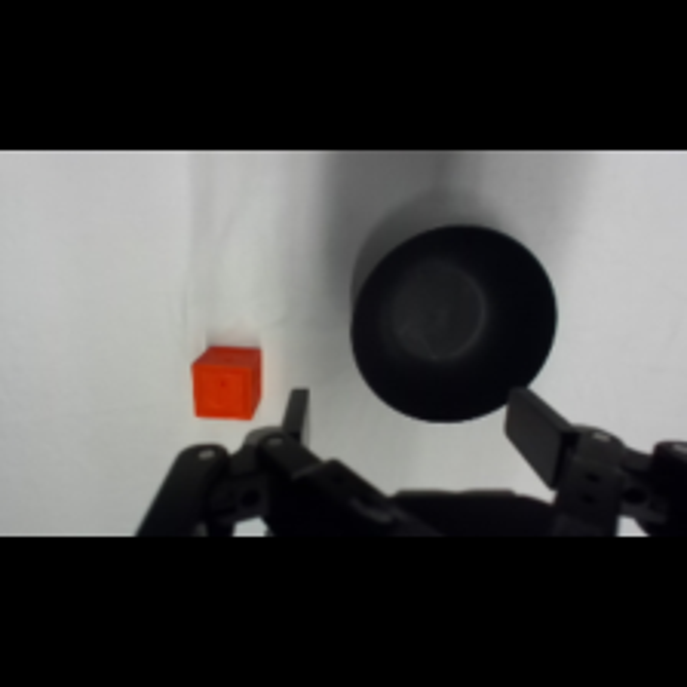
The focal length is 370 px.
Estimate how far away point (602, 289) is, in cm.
37.1
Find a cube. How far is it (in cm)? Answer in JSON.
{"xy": [228, 381], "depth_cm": 34.5}
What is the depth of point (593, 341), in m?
0.387
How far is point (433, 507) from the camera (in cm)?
8.5
